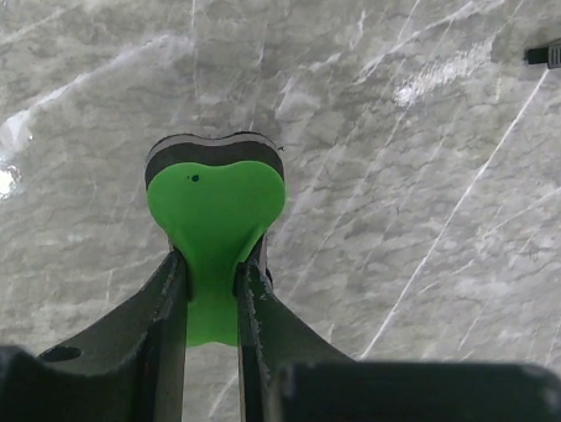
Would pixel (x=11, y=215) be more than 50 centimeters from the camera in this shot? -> No.
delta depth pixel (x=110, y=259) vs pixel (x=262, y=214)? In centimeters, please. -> Along the optical axis, pixel (x=110, y=259) lies beyond pixel (x=262, y=214) by 11.8 centimeters.
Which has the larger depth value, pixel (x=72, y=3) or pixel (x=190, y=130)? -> Comparing pixel (x=190, y=130) and pixel (x=72, y=3), the more distant object is pixel (x=190, y=130).
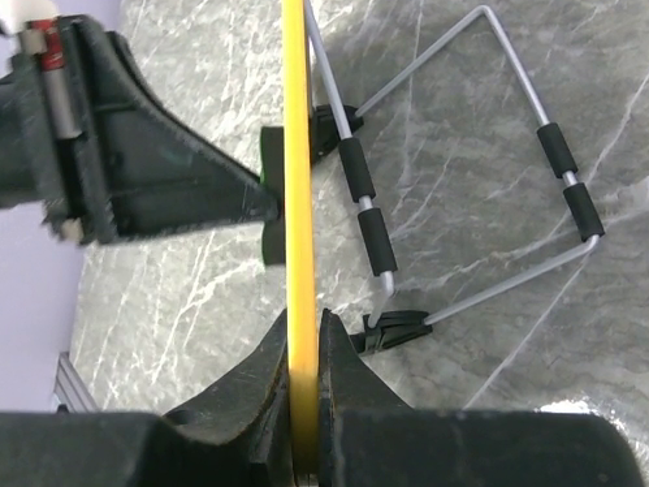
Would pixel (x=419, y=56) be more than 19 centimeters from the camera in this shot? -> Yes.
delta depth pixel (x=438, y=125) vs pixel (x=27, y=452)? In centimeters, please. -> Along the optical axis, pixel (x=438, y=125) lies beyond pixel (x=27, y=452) by 27.5 centimeters.
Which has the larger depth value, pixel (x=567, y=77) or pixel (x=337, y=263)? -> Comparing pixel (x=337, y=263) and pixel (x=567, y=77), the more distant object is pixel (x=337, y=263).
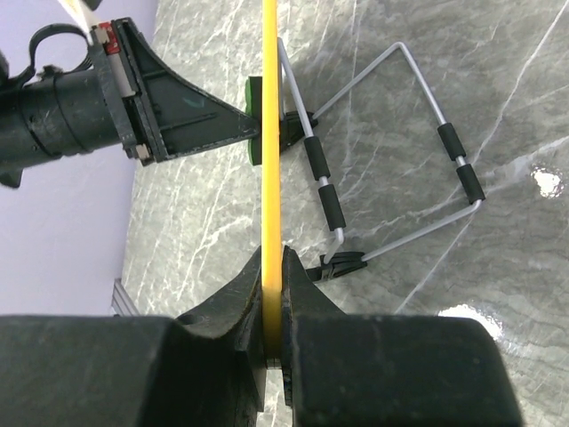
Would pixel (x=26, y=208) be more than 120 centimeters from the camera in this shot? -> No.
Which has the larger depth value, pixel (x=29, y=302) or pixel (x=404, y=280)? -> Comparing pixel (x=404, y=280) and pixel (x=29, y=302), the more distant object is pixel (x=29, y=302).
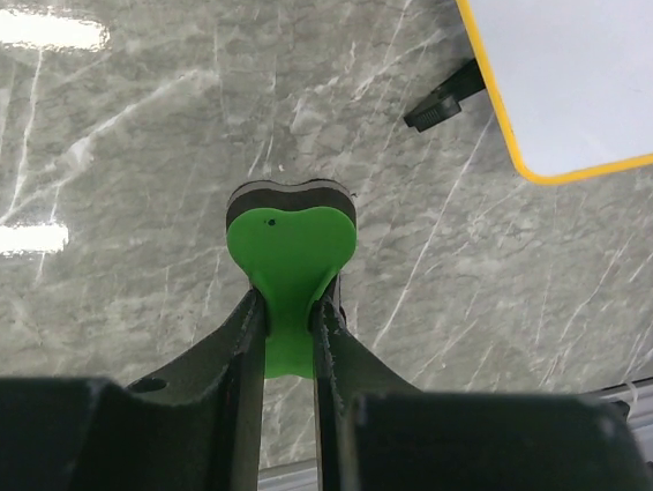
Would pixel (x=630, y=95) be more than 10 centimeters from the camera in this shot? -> Yes.
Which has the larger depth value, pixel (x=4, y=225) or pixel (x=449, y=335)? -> Comparing pixel (x=449, y=335) and pixel (x=4, y=225), the more distant object is pixel (x=449, y=335).
